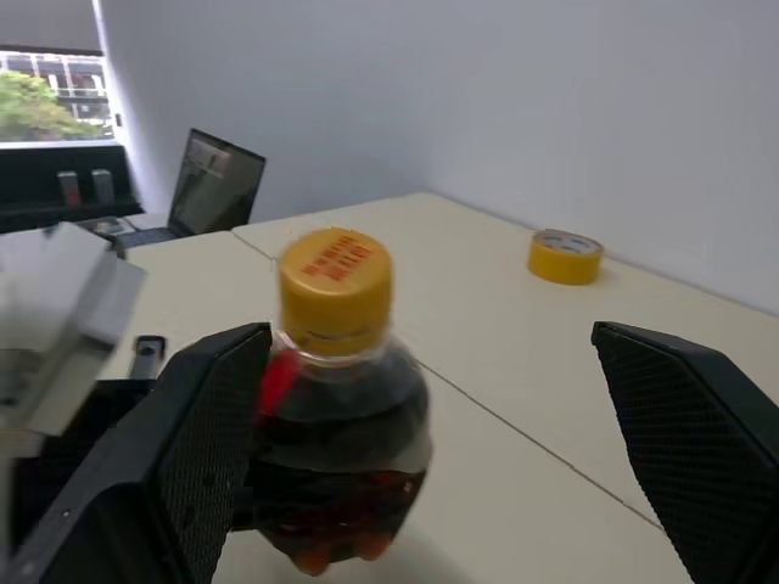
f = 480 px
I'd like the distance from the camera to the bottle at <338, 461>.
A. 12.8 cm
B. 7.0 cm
A
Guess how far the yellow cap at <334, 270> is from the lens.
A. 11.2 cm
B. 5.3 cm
A
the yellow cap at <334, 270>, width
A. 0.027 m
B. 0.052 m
A
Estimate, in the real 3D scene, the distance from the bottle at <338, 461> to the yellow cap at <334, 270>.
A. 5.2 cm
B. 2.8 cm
A
